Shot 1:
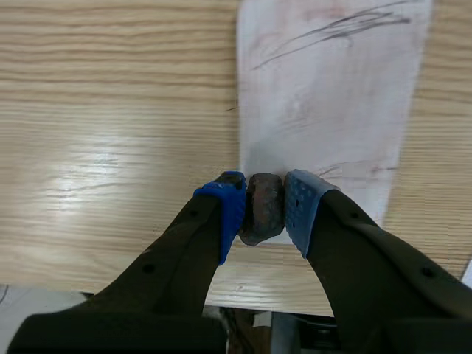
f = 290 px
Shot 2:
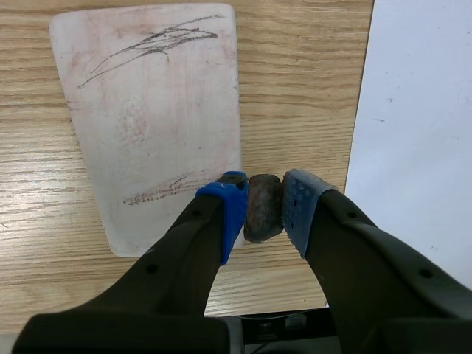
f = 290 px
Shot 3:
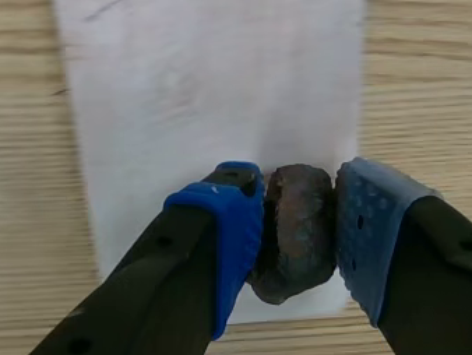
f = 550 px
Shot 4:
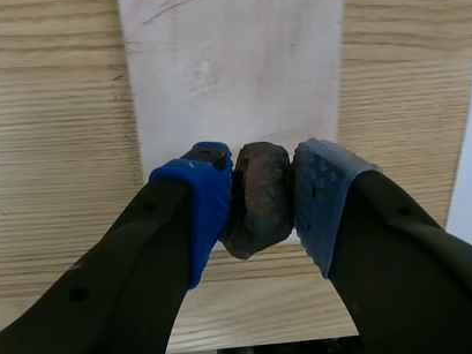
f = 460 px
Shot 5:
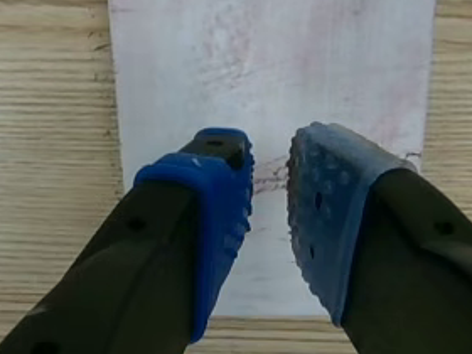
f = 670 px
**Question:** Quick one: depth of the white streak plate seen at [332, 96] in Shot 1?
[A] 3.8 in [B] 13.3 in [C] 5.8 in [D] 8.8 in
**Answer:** [A] 3.8 in

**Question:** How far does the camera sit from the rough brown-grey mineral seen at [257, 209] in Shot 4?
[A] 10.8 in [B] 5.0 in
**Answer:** [B] 5.0 in

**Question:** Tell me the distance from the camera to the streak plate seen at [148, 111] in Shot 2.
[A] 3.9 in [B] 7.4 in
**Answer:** [A] 3.9 in

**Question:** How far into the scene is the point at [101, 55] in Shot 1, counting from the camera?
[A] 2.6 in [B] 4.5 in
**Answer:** [B] 4.5 in

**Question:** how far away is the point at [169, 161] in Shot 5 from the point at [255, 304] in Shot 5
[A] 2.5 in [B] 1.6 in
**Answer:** [B] 1.6 in

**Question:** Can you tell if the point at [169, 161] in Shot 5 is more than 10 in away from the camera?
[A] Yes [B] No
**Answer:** [B] No

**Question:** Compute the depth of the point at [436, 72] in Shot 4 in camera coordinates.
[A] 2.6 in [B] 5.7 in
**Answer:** [B] 5.7 in

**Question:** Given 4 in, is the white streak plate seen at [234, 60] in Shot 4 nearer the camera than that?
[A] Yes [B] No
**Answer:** [B] No

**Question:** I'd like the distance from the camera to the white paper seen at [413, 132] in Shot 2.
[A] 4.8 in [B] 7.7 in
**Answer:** [A] 4.8 in

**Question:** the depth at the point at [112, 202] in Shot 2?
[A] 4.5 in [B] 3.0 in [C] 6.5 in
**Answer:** [A] 4.5 in

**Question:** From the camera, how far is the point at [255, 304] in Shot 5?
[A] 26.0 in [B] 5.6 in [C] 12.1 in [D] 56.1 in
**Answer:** [B] 5.6 in

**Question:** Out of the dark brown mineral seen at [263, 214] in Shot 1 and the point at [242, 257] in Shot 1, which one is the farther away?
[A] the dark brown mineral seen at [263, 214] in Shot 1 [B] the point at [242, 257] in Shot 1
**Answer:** [B] the point at [242, 257] in Shot 1

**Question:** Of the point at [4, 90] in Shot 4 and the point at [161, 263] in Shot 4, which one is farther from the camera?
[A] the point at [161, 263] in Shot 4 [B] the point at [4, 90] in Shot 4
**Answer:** [B] the point at [4, 90] in Shot 4

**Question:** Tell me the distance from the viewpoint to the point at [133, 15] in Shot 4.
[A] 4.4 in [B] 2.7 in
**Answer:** [A] 4.4 in

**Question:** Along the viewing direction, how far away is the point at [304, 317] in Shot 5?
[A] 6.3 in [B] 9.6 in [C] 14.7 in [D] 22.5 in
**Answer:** [A] 6.3 in

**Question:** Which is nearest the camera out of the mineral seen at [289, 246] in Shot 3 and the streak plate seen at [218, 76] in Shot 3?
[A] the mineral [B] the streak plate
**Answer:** [B] the streak plate

